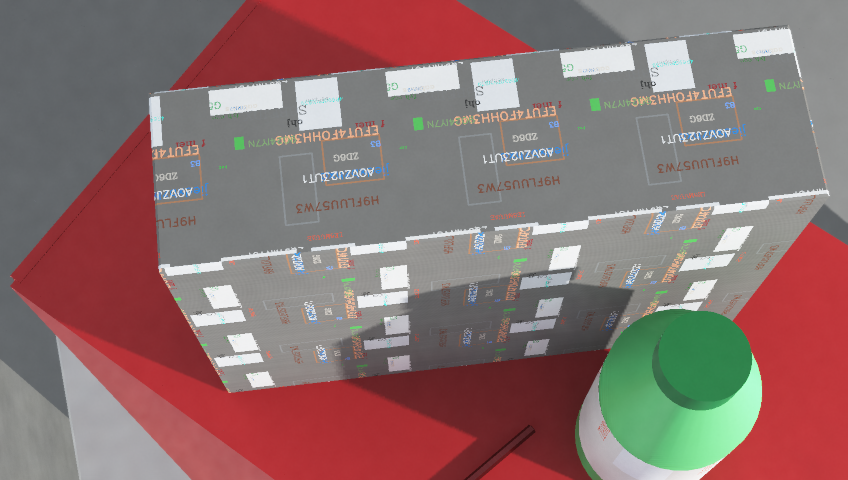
measured depth of the bottle at x=669, y=399: 45 cm
camera-to-box at x=478, y=203 distance: 42 cm
lens-to-spot at pixel x=448, y=465 distance: 55 cm
viewer distance to the spot at pixel x=211, y=359: 51 cm
